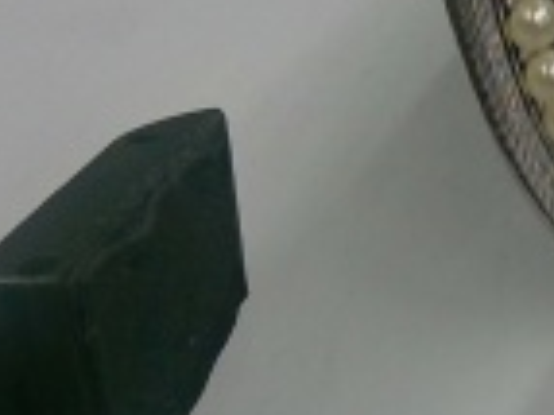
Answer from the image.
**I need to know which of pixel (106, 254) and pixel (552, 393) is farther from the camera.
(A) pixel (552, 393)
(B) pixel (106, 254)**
A

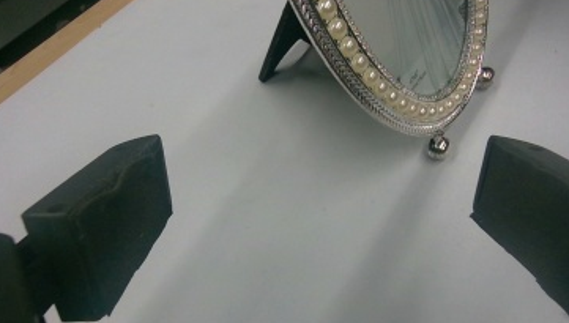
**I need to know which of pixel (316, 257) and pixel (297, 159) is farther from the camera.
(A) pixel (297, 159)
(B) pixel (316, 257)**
A

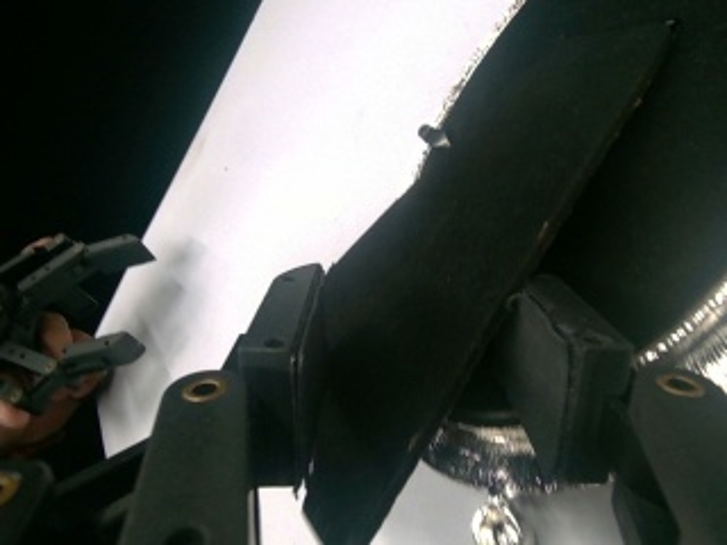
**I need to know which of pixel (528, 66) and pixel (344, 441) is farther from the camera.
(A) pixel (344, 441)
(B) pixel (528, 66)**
B

